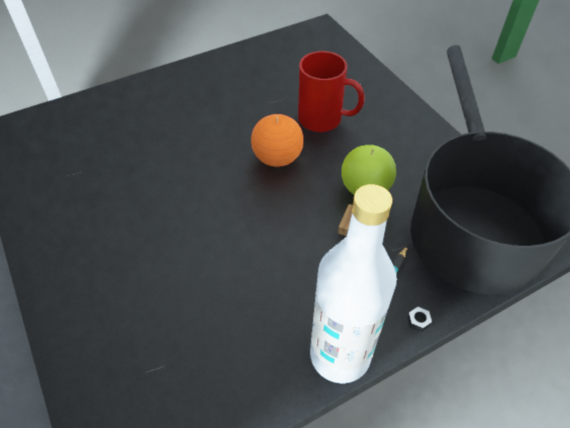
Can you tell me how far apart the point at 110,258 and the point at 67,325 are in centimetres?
11.0

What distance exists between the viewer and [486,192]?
816 mm

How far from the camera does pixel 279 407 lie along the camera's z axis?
61.4cm

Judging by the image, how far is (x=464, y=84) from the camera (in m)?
0.781

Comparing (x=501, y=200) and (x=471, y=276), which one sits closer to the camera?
(x=471, y=276)

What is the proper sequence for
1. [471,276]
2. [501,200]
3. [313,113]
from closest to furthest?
1. [471,276]
2. [501,200]
3. [313,113]

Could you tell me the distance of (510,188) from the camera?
79.5 centimetres

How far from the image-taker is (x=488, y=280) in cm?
68.2

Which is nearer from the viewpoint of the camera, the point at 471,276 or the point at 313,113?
the point at 471,276

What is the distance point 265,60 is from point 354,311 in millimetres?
680

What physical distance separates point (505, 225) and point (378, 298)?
0.383 m

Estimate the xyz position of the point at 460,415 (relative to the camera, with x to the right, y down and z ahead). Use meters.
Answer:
(0.509, 0.584, 1.519)

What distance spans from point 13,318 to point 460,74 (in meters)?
0.704

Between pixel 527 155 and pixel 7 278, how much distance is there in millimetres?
736

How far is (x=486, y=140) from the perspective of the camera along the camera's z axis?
0.749m

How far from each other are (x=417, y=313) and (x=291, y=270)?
0.178 meters

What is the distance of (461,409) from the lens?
1530 mm

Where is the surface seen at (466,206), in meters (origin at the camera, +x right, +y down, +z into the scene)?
(0.277, -0.011, 0.798)

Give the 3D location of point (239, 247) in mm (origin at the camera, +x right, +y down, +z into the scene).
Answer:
(-66, 48, 755)

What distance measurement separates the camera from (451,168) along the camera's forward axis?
0.784 m

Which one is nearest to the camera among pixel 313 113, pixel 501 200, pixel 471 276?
pixel 471 276

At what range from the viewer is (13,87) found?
2440 mm
